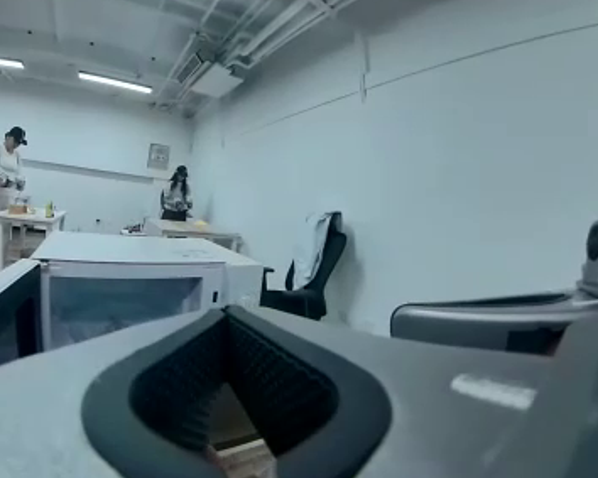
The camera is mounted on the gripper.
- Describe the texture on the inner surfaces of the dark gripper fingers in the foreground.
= Small raised bumps or ridges
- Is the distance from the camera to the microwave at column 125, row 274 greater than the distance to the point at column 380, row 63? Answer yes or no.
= No.
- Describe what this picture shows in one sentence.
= A wrist-level camera looks past dark gripper fingers at a white microwave with its door open, in a white-walled room with a black office chair and two people in dark caps standing by tables in the background.
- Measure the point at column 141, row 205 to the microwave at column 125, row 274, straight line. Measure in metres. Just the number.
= 4.86
